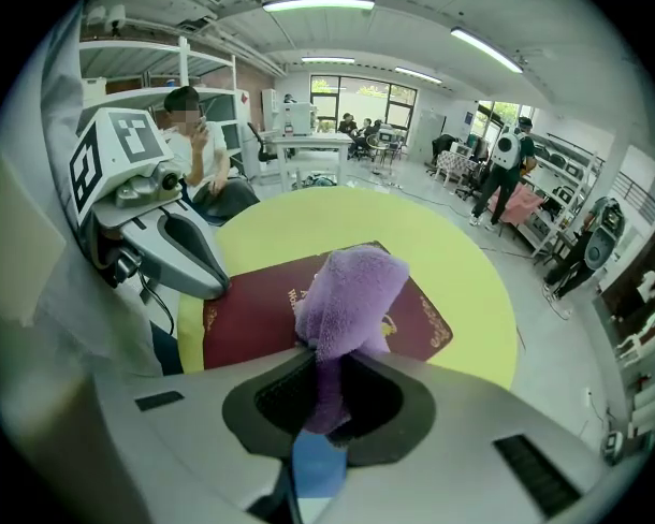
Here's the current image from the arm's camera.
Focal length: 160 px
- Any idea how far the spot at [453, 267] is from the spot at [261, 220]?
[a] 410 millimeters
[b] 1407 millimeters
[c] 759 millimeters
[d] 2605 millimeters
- a
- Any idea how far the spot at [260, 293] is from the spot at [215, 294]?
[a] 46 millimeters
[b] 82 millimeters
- a
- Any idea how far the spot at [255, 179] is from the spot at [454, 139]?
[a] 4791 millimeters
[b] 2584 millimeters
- a
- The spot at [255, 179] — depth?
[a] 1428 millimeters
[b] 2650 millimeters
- b
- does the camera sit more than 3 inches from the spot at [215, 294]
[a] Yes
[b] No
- a
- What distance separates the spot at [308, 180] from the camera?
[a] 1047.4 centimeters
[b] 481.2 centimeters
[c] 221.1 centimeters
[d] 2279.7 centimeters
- c
